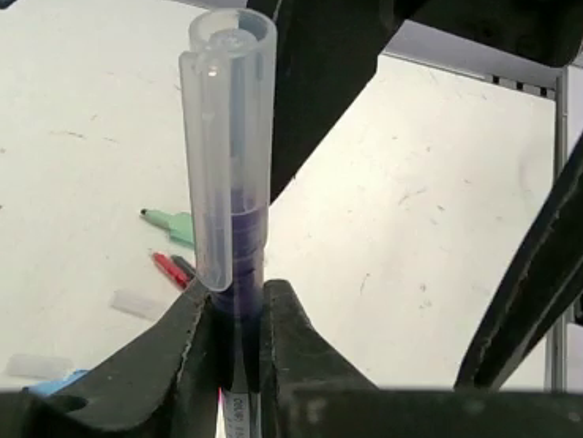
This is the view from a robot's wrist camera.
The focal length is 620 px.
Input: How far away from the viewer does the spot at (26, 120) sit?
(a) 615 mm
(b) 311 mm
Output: a
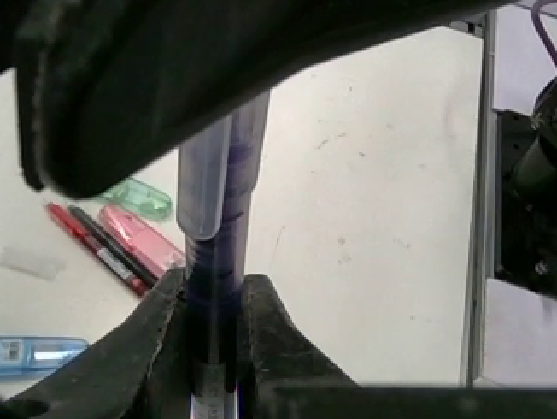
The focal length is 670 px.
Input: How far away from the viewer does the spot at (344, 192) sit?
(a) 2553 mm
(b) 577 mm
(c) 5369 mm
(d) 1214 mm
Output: b
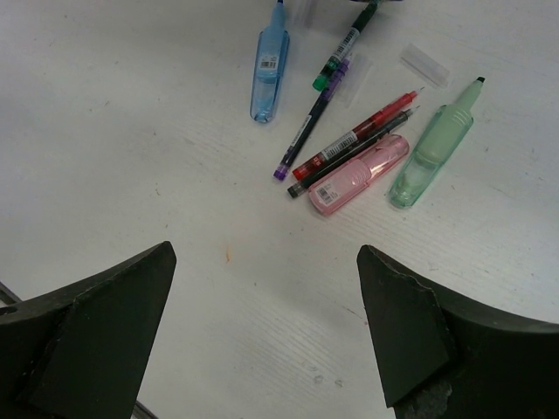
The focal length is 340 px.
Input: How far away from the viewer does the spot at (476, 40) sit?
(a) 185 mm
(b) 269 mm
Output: b
